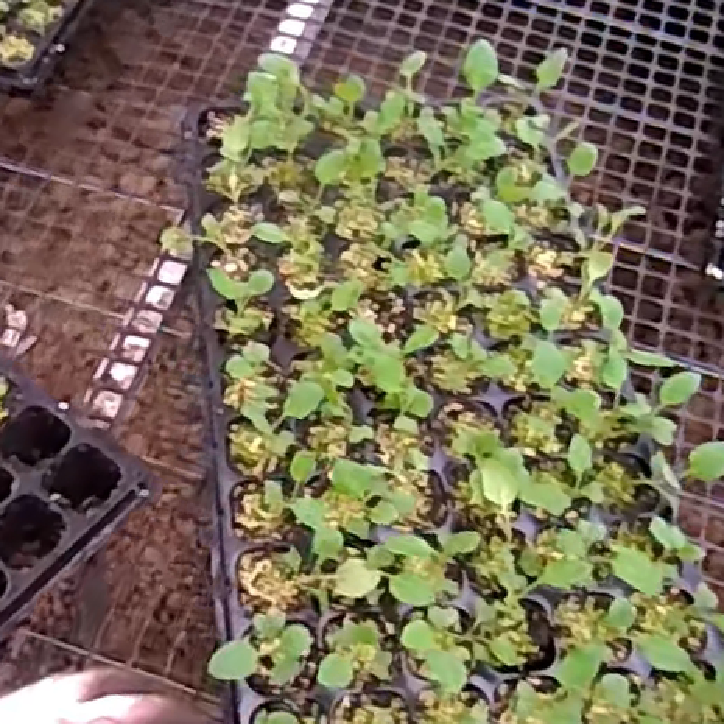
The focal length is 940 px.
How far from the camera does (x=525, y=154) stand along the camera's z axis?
2.243ft

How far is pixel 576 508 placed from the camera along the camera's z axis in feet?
1.802

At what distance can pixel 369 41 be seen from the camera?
2.655 ft

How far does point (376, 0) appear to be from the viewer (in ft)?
2.739

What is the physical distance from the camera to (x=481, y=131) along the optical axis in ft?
2.129

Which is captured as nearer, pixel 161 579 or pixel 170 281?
pixel 170 281

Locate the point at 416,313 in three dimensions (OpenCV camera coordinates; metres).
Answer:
(0.034, -0.030, 0.619)

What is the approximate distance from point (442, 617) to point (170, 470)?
0.576m

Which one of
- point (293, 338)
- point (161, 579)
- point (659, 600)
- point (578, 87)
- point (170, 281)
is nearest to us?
point (659, 600)

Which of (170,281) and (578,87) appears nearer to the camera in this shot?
(170,281)

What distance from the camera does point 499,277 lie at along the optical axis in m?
0.638

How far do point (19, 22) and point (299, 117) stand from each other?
246 mm

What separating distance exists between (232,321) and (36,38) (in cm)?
31.4

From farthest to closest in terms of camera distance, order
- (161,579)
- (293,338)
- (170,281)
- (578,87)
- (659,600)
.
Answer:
(161,579)
(578,87)
(170,281)
(293,338)
(659,600)

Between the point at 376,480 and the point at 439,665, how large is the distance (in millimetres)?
110

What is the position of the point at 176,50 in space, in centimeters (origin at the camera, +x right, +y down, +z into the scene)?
(-22.0, -36.2, 112.2)

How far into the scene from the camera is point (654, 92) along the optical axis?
2.676 feet

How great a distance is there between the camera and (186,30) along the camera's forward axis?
1124mm

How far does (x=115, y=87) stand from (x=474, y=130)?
0.723 metres

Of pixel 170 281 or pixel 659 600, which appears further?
pixel 170 281

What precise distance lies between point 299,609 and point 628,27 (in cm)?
60.8

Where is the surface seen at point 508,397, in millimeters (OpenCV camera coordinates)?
(89, 24, 594)

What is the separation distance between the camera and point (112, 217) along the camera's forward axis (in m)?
1.157
